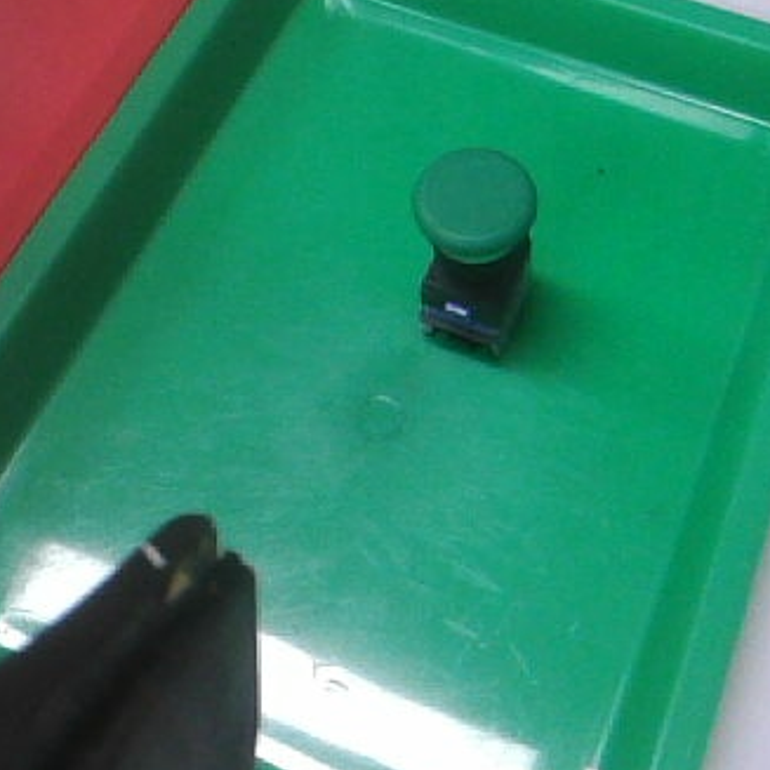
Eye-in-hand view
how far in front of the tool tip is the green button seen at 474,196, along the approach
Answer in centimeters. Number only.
23.5

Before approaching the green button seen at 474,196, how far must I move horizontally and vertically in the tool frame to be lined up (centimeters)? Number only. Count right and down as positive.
-1.6, 2.9

